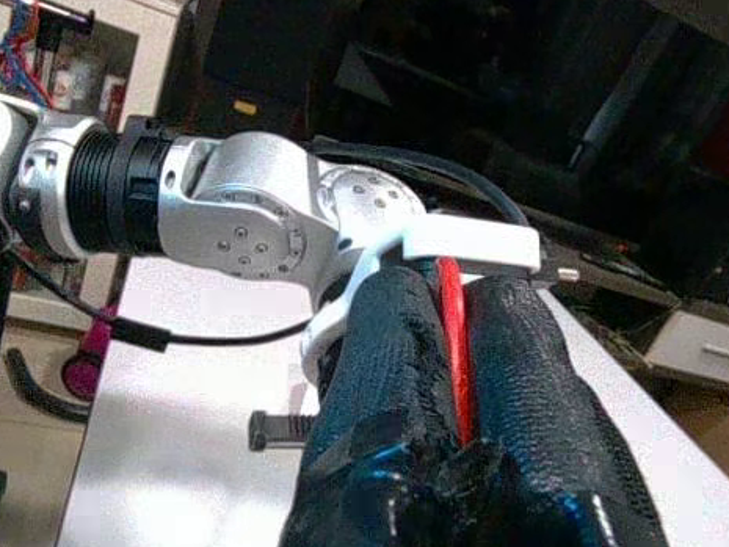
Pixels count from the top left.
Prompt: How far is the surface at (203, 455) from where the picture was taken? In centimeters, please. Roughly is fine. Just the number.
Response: 45

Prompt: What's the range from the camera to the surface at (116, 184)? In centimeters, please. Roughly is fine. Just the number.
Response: 28

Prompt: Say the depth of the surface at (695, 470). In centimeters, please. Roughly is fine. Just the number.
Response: 70

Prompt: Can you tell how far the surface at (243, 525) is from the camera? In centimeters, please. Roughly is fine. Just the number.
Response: 41

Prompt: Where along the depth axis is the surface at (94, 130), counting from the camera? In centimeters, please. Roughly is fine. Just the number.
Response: 30

